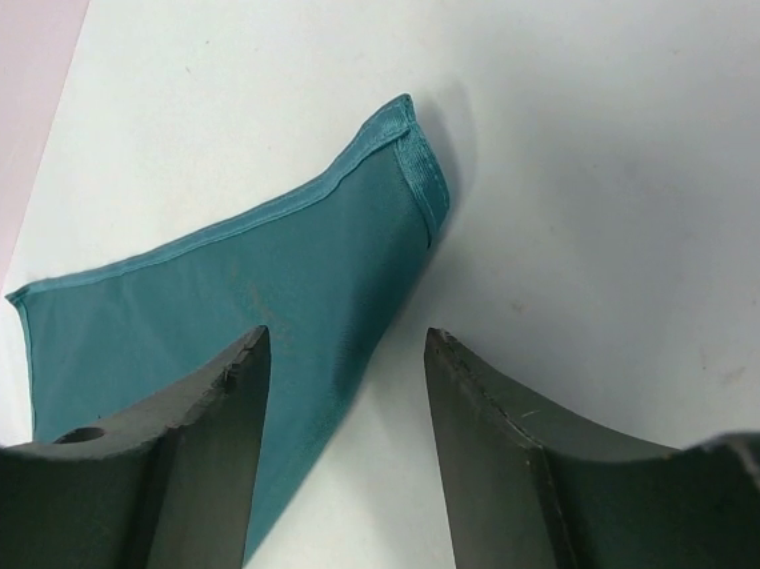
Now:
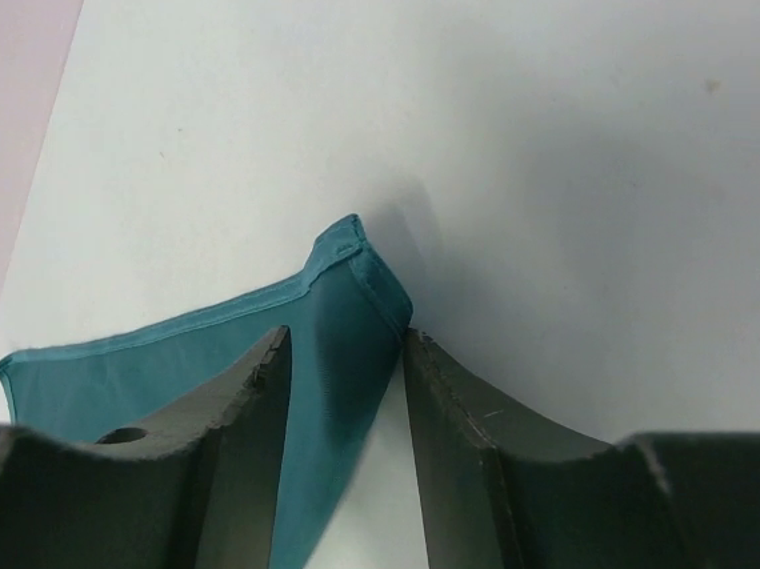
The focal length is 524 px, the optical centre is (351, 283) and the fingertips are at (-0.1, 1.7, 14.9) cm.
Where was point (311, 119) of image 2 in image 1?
[341, 21]
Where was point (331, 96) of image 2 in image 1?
out of view
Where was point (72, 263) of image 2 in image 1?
[93, 187]
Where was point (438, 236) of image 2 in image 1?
[471, 129]
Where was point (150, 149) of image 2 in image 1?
[175, 64]
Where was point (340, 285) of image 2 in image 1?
[381, 171]
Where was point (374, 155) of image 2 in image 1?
[406, 52]
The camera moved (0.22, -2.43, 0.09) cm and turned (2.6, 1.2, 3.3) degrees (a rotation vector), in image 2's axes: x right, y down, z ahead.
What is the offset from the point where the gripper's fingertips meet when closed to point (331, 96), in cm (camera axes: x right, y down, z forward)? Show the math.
Match in image 1: out of view, so can't triangulate
Depth ≈ 16.6 cm
Right of the camera = (x − centre x) × depth / focal length = (331 − 351) × 16.6 / 524 = -0.6 cm
Down from the camera = (y − centre y) × depth / focal length = (96 − 283) × 16.6 / 524 = -5.9 cm
Offset = (right, down, depth) − fingertips = (-0.6, -5.9, 16.6) − (-0.1, 1.7, 14.9) = (-0.5, -7.6, 1.7) cm
Between the fingers? no
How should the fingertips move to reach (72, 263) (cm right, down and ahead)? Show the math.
Match in image 1: (93, 187)
Lens distortion: small
Without the rotation = (93, 187) rotated by (-2.6, -1.2, -3.3) degrees = (77, 226)
Disparity in y = 226 − 263 = -37 px
Pixels from centre = 226 − 283 = -57 px
Depth = (focal length × move down − pixels from centre × move ahead) / disparity = (524 × (-2.43) − (-57) × 0.09) / (-37) = (-1273.32 − (-5.13)) / (-37) = -1268.19 / (-37) = 34.3 cm
Right of the camera ≈ -18.5 cm
Down from the camera ≈ -1.4 cm
Offset = (right, down, depth) − fingertips = (-18.5, -1.4, 34.3) − (-0.1, 1.7, 14.9) = (-18.4, -3.1, 19.4) cm
Between the fingers? no
